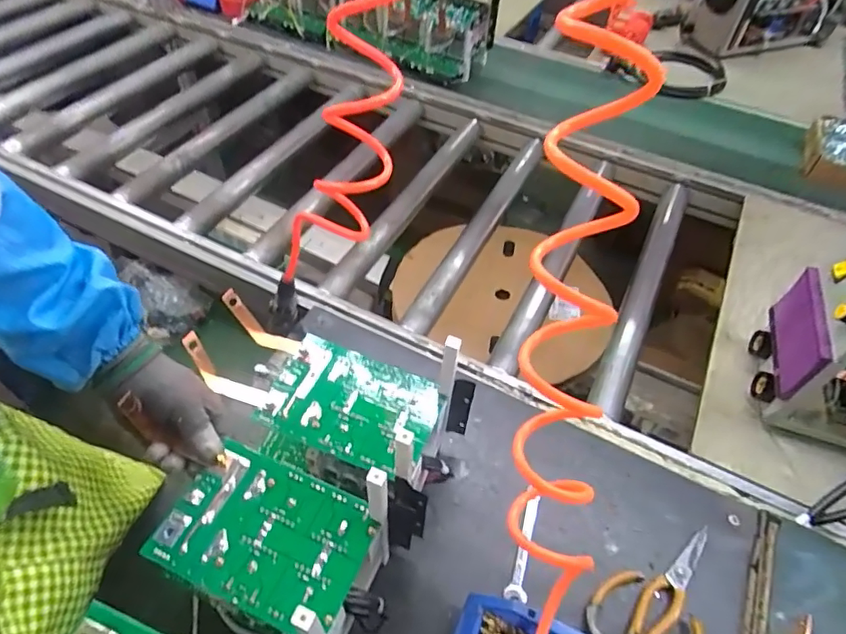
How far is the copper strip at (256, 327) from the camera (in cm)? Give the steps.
Edges: (222, 296), (297, 355)
Real size: about 10.3 cm
Size in the image = sqrt((297 - 222)^2 + (355 - 296)^2) = 95 px
Focal length: about 520 px
Depth = focal length * real size / size in the image = 520 * 10.3 / 95 = 56.4 cm
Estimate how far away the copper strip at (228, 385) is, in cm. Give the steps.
Edges: (181, 340), (264, 408)
Real size: about 10.6 cm
Size in the image = sqrt((264 - 181)^2 + (408 - 340)^2) = 107 px
Depth = focal length * real size / size in the image = 520 * 10.6 / 107 = 51.5 cm
